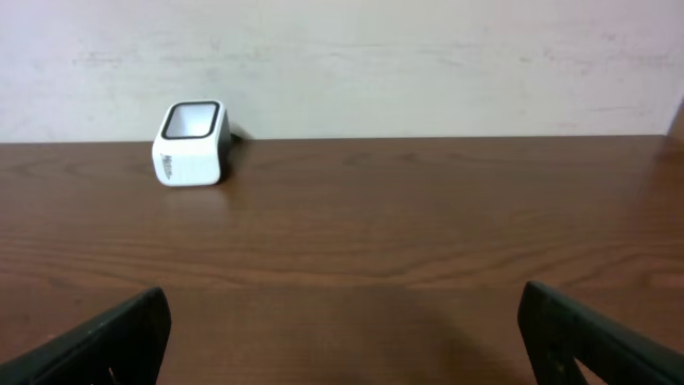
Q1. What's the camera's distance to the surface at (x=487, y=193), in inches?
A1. 17.5

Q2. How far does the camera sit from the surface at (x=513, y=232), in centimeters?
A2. 37.5

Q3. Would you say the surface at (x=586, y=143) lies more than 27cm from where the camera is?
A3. yes

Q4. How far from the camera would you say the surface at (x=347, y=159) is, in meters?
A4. 0.540

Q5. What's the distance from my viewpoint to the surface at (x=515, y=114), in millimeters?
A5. 580

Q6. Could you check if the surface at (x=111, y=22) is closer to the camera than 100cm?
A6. yes

